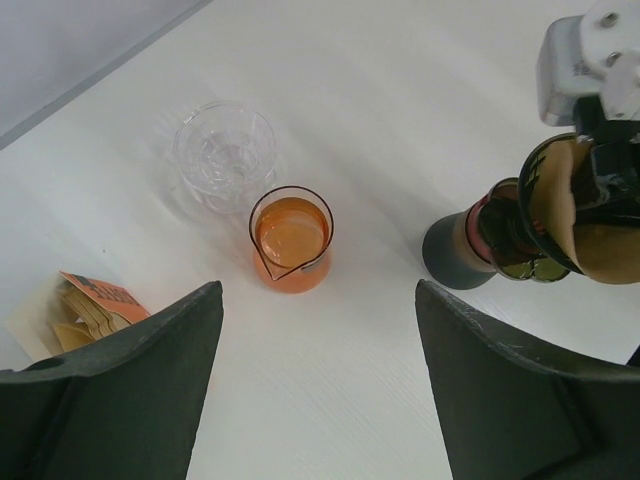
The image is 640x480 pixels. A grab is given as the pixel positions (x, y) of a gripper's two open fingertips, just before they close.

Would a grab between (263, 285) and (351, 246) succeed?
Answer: No

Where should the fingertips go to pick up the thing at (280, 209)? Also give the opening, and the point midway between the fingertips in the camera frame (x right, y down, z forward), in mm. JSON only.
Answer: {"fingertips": [[245, 238], [339, 234]], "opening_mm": 90, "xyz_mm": [-29, -6, 376]}

